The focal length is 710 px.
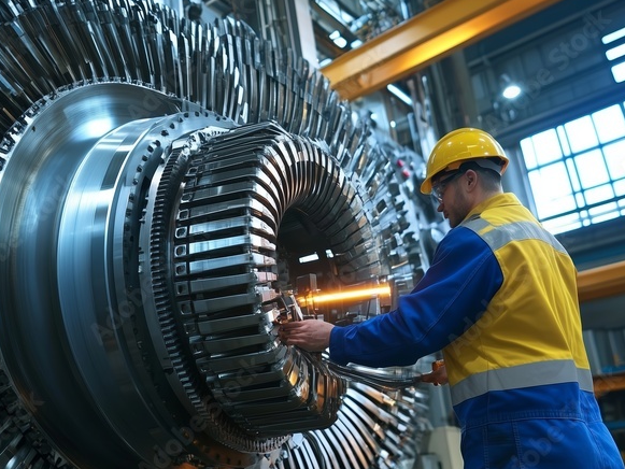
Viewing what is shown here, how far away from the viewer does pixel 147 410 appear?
153cm

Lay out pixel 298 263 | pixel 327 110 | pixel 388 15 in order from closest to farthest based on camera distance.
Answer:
1. pixel 298 263
2. pixel 327 110
3. pixel 388 15

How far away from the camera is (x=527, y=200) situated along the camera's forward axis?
13.1 m

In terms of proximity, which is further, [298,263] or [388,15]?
[388,15]

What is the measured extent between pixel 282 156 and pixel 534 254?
0.65 metres

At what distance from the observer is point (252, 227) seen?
1448 mm

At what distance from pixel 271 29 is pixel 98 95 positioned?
2433 millimetres

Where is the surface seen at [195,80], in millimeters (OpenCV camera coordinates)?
(-359, -471, 2123)

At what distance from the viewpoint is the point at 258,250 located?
4.78 ft

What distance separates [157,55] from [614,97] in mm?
13788

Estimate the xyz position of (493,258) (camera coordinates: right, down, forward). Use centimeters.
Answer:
(42, 6, 168)

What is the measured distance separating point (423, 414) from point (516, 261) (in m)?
1.41

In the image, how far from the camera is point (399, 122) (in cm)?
607

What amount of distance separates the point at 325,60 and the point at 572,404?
4.93 m

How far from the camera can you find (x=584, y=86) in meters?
14.7

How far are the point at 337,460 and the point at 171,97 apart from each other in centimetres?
125

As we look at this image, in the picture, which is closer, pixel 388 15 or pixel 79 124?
pixel 79 124

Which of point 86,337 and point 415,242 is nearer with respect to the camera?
point 86,337

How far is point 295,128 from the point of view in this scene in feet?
8.33

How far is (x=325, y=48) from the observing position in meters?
6.16

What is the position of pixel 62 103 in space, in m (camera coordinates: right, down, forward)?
(-0.62, -0.32, 1.69)

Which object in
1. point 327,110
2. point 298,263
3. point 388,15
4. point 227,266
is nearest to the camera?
point 227,266

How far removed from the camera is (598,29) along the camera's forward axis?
46.9 ft
